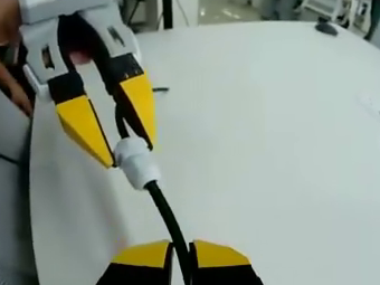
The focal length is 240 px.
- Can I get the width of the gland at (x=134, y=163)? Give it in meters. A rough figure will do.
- 0.02 m
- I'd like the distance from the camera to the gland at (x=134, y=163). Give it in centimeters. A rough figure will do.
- 13 cm
